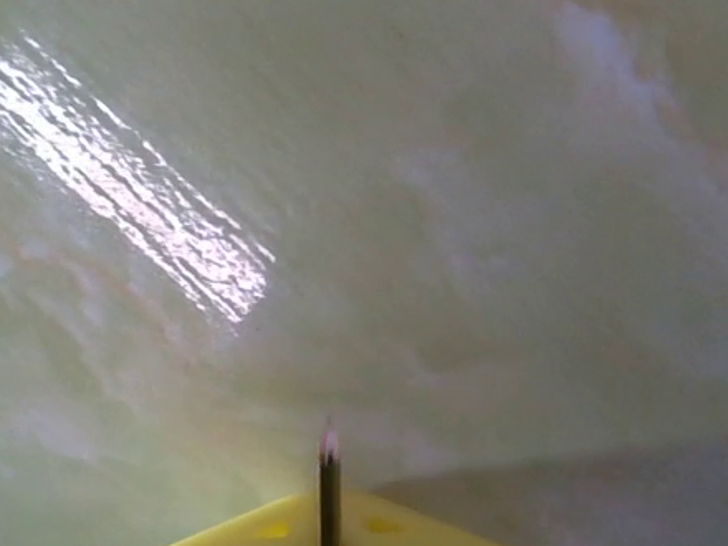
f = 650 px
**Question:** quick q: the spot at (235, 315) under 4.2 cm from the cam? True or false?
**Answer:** false

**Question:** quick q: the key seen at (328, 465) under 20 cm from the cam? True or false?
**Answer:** true

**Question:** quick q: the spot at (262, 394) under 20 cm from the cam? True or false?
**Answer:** true

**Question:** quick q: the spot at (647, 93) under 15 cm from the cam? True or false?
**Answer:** true

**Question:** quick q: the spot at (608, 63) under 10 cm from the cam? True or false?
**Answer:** true

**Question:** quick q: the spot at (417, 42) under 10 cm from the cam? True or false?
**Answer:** true

